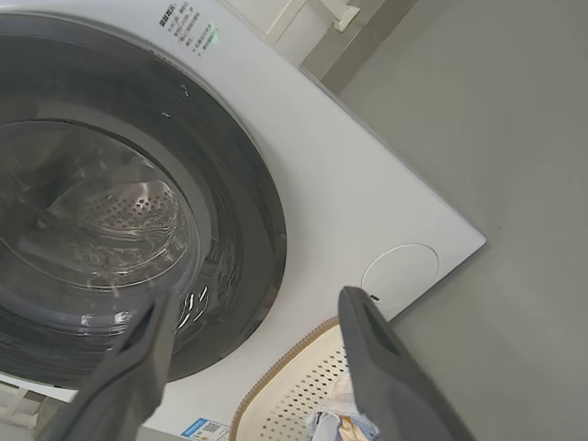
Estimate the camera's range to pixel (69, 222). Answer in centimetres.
47.2 cm
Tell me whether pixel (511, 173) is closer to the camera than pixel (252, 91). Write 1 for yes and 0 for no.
0
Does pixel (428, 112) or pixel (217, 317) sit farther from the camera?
pixel (428, 112)
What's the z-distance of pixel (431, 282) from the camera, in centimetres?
58.9 cm
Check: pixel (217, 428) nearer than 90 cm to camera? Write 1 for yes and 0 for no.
1
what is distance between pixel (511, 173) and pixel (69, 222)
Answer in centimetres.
59.7 cm
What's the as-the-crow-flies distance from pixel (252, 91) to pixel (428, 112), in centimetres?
52.7 cm
